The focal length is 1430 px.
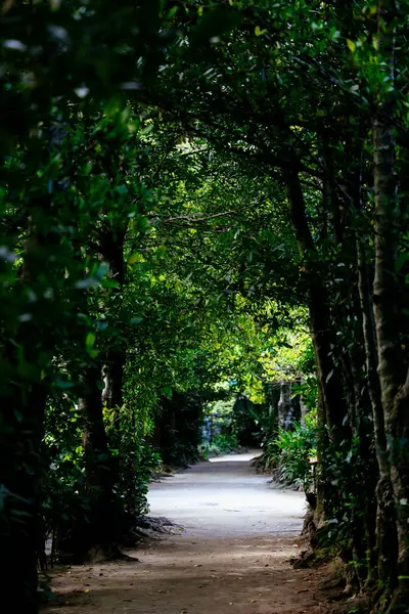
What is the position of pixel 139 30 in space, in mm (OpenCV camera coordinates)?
(-140, -595, 3072)

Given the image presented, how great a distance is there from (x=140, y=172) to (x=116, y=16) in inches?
534

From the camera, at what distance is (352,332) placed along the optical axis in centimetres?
1315

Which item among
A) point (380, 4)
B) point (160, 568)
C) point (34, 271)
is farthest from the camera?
point (160, 568)

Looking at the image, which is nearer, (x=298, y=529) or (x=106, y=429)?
(x=106, y=429)

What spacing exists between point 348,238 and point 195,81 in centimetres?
191

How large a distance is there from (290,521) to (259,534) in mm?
4499

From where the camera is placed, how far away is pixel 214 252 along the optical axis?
22.9m

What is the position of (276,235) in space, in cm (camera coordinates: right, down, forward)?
(97, -95, 1917)

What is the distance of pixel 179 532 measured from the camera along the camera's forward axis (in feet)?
95.7

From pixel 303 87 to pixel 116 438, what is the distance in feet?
41.7

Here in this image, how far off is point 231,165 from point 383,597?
13.7 m

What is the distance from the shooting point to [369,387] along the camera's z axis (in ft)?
39.8

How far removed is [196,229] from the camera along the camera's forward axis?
25.3m

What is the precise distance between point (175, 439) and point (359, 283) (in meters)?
66.1

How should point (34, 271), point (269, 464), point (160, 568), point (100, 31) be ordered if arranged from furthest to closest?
point (269, 464) > point (160, 568) > point (34, 271) > point (100, 31)

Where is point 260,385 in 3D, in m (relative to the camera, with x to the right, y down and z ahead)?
(2.35, 3.30, 60.12)

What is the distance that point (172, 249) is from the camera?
26016 millimetres

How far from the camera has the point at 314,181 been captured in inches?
768

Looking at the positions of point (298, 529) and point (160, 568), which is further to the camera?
point (298, 529)

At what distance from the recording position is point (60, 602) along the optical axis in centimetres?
1559

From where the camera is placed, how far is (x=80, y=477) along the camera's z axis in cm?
1071

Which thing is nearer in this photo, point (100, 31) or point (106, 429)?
point (100, 31)
